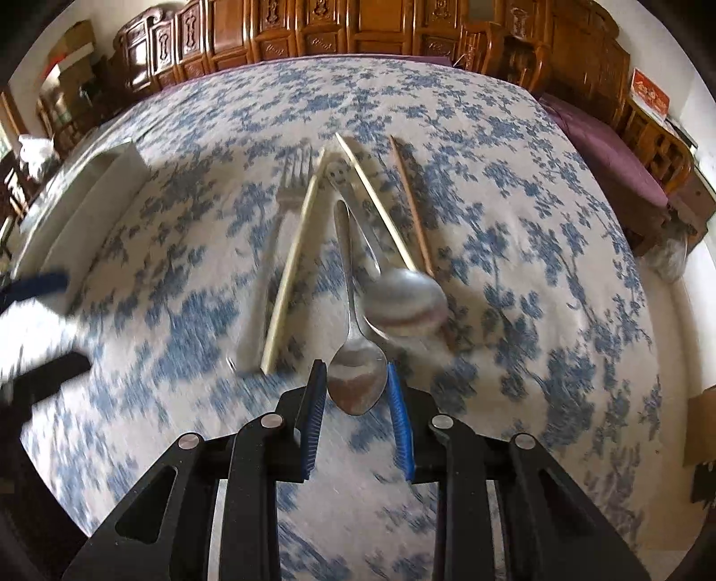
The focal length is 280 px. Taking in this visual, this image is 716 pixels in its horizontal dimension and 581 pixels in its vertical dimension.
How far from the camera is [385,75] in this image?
0.338m

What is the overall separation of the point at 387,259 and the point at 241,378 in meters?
0.109

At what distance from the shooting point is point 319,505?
0.105 meters

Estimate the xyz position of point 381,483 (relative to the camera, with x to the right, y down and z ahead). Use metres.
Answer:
(0.012, 0.086, 0.110)

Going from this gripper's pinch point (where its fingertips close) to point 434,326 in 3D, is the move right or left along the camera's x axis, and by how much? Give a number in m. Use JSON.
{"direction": "right", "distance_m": 0.038}

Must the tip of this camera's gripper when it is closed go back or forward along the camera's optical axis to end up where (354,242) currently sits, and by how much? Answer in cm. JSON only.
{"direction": "forward", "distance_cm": 4.3}

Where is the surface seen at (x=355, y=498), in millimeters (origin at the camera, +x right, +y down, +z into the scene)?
(0, 94, 107)

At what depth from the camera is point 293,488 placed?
10.9 cm

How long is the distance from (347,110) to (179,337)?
0.953 ft

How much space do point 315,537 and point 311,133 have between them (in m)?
0.322

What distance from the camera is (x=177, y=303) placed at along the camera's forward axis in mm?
157

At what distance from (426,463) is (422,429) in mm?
13

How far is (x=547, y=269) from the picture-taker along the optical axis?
161 mm

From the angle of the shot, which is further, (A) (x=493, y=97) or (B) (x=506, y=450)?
(A) (x=493, y=97)

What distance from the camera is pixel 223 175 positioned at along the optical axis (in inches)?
8.53

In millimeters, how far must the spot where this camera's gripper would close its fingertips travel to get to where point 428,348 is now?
41

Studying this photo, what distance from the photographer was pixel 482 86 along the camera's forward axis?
33.7 cm

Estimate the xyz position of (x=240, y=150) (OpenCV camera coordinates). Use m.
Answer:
(-0.120, -0.157, 0.235)

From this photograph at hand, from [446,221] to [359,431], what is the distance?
0.146 metres

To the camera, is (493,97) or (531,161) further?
(493,97)

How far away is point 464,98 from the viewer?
0.968ft

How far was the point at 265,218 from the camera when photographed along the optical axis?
0.186 metres

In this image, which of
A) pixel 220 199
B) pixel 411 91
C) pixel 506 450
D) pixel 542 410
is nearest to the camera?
pixel 506 450

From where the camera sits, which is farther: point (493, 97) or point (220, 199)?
point (493, 97)

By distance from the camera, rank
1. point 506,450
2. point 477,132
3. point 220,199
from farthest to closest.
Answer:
point 477,132, point 220,199, point 506,450

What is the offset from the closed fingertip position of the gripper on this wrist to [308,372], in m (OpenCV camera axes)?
(-0.026, 0.000, 0.007)
